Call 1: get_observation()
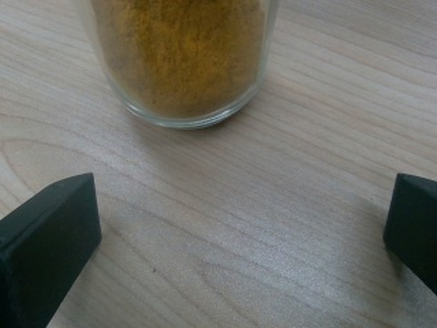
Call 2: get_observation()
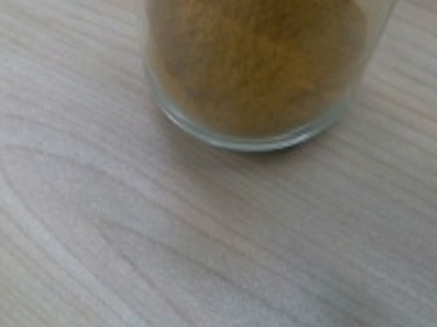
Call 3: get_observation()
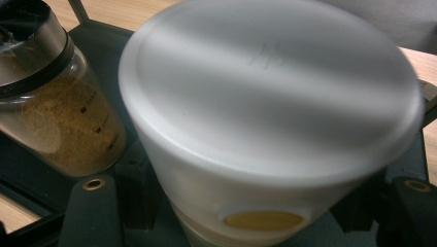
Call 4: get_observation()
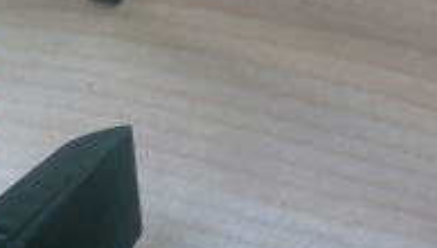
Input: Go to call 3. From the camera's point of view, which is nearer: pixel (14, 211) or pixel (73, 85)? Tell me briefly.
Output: Looking at pixel (14, 211) and pixel (73, 85), the camera sits closer to pixel (73, 85).
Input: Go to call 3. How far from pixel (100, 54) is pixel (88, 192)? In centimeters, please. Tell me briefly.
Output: Taking depth into account, pixel (88, 192) and pixel (100, 54) are 23.8 cm apart.
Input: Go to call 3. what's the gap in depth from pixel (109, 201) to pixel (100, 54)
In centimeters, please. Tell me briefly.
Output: The camera's distance to pixel (100, 54) is greater than its distance to pixel (109, 201) by 19.5 cm.
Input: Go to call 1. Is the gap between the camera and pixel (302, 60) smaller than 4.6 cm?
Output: nope
